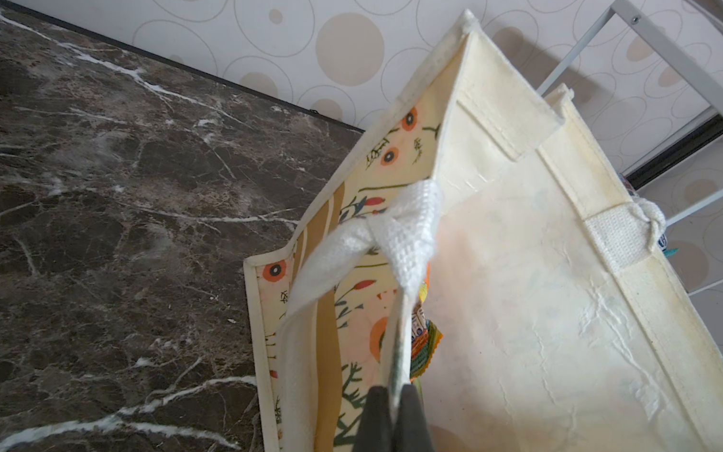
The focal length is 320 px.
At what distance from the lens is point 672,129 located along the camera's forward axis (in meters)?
0.653

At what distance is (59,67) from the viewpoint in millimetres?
381

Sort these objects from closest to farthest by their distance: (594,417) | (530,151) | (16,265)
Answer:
(530,151) → (594,417) → (16,265)

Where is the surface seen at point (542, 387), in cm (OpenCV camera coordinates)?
(14.1, 11.7, 23.9)

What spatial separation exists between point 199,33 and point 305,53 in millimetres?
142

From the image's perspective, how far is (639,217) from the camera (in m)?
0.190

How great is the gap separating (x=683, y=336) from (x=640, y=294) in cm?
3.1

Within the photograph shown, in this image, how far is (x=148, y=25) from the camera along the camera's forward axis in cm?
45.0

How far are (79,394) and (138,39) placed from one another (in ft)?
1.375

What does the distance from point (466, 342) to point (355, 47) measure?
0.423 m

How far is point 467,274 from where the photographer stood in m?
0.261

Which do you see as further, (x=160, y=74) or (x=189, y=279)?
(x=160, y=74)

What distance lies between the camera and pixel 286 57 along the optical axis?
49.3 cm

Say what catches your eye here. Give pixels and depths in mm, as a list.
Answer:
- bag [531,306]: 240 mm

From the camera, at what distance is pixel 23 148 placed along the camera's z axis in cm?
32.3

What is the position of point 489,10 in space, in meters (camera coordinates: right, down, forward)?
(0.191, -0.298, 0.455)

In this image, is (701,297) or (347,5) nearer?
(347,5)

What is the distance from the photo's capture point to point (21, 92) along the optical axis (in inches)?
13.79
